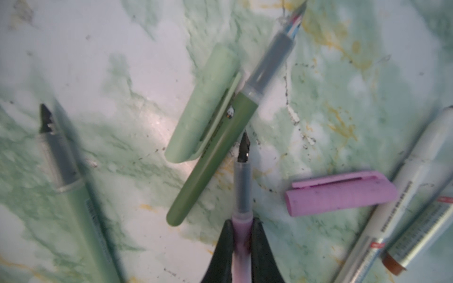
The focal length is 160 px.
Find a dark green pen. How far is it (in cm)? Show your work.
Location: (239, 112)
Edges: (228, 107), (248, 120)
Size in the image = sqrt((248 - 228)^2 + (120 - 107)^2) = 24 px
Real size: about 1.2 cm
Distance = focal length * real size / size in the image = 160 * 1.2 / 24 = 8.0 cm
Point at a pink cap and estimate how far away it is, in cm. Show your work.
Location: (345, 191)
Edges: (285, 200), (392, 183)
Size in the image = sqrt((392 - 285)^2 + (200 - 183)^2) = 108 px
Real size: about 5.7 cm
Distance = focal length * real size / size in the image = 160 * 5.7 / 108 = 8.4 cm
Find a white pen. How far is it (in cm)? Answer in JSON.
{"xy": [387, 214], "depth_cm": 9.0}
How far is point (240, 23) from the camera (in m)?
0.076
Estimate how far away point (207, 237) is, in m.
0.102
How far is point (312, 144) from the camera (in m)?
0.089
